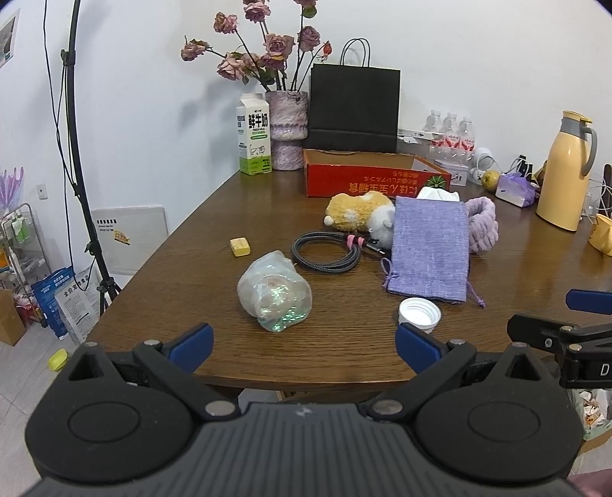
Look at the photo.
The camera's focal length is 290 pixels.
To move the yellow-green fruit at [489, 180] closer to the middle of the picture, which way would it have to go, right or left?
A. right
B. left
-> B
After flipping this image so left swaps with right, is the yellow-green fruit at [489, 180] on the right or left?
A. right
B. left
-> B
